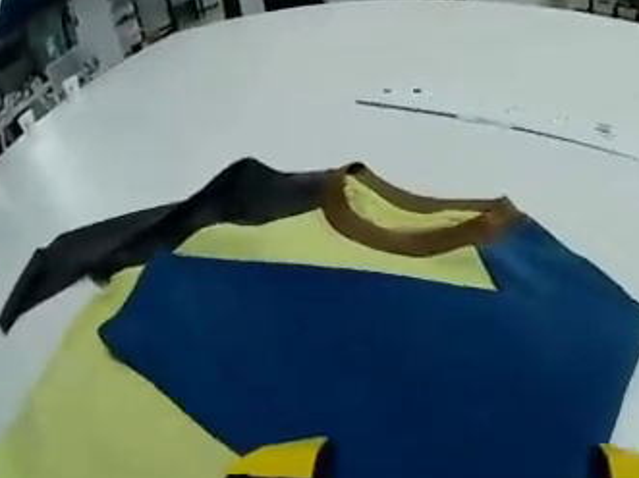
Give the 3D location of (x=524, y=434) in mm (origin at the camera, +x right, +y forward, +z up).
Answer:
(78, 136, -81)

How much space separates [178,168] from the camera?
431 mm

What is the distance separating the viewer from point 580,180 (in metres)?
0.250

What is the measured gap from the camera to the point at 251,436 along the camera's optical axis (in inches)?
6.96

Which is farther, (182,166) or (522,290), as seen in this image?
(182,166)

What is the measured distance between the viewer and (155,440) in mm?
191

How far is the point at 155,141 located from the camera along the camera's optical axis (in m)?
0.528

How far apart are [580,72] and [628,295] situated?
36.8cm

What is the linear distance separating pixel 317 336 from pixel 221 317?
0.219 feet

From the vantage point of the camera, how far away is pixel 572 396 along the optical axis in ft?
0.459

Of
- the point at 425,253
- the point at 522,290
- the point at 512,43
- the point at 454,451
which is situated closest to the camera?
the point at 454,451

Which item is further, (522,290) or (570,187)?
(570,187)

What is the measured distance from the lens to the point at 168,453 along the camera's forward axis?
18.4 centimetres

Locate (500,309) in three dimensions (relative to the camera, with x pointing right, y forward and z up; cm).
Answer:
(8.9, 18.5, -3.5)

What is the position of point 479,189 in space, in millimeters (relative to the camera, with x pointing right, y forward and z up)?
(112, 270, 36)

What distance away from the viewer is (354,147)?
0.358m

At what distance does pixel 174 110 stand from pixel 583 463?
2.194ft

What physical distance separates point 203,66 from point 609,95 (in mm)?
768

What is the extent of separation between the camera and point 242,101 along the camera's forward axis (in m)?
0.541

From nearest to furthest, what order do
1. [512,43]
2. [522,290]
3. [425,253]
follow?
[522,290]
[425,253]
[512,43]

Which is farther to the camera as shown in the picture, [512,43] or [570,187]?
[512,43]

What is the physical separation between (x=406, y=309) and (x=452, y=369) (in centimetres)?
4.2

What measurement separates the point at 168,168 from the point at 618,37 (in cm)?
71.5
